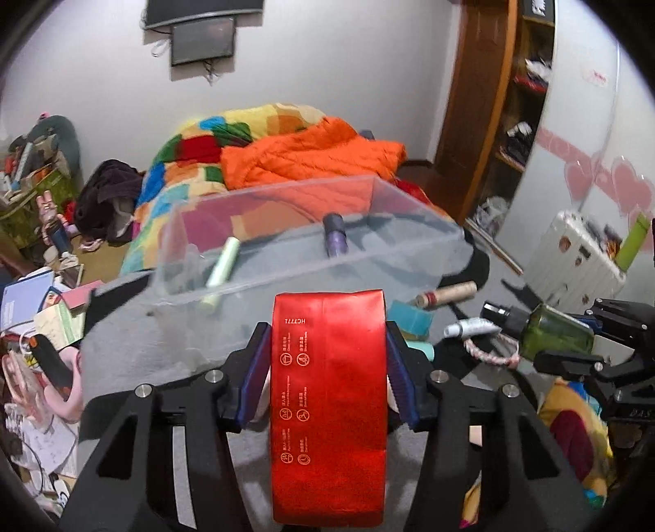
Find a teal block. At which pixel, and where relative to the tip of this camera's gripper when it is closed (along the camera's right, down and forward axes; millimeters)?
(411, 318), offset (67, 9, 60)

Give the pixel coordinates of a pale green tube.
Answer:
[223,265]

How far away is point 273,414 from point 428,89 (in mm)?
2563

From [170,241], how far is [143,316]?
85 mm

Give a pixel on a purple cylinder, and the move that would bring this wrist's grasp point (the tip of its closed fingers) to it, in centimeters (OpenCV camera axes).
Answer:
(336, 239), offset (1.0, -6.3, 15.5)

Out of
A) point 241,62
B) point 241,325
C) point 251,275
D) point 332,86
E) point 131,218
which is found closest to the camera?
point 241,325

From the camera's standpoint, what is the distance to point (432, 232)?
248 millimetres

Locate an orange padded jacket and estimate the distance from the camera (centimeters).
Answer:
(311,155), 59.2 centimeters

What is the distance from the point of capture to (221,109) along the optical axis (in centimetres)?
132.1

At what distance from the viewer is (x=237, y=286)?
141 mm

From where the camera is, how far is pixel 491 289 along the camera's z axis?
270 mm

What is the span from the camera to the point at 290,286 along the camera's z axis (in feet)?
0.52

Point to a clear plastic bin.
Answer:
[409,204]

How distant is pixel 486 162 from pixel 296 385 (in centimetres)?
156.7

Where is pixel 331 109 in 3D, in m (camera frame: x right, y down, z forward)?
(0.027, -1.169, 1.650)

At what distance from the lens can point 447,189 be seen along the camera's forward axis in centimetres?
209.6

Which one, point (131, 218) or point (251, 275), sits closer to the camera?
point (251, 275)

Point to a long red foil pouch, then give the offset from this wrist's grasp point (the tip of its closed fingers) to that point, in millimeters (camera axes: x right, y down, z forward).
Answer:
(330, 409), offset (1, 30, -33)

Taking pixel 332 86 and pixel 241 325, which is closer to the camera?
pixel 241 325

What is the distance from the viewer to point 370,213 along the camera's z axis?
0.35 meters

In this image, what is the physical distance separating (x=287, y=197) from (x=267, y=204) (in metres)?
0.03

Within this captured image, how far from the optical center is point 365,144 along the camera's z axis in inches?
25.94

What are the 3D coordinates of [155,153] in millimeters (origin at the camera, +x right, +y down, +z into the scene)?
(-1160, -747, 1278)
